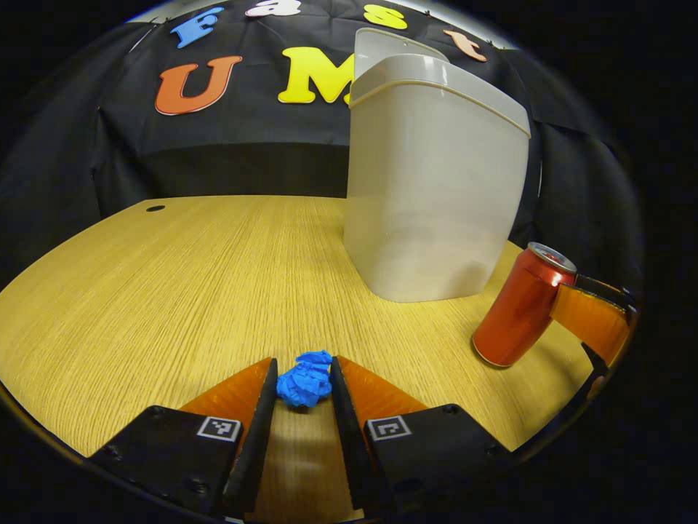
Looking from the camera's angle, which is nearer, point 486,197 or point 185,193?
point 486,197

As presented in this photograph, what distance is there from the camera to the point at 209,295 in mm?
189

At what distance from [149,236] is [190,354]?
287 mm

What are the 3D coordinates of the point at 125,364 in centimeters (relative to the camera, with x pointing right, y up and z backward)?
(-15.7, -8.7, -9.2)

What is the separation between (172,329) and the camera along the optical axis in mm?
140

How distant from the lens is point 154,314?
14.7cm

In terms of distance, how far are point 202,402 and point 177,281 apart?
175 mm

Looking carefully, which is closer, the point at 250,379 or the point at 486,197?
the point at 250,379

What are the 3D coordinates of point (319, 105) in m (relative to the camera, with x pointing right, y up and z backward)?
(-0.056, 0.495, -0.508)

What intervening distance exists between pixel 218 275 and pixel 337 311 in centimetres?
13.4

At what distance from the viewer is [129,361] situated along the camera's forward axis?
9.6 cm

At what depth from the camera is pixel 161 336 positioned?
13.0 centimetres

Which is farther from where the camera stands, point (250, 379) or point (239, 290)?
point (239, 290)

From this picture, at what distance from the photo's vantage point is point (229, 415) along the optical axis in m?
0.069

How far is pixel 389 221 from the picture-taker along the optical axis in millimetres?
194

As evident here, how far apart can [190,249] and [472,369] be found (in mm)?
358

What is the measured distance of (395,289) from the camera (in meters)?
0.227
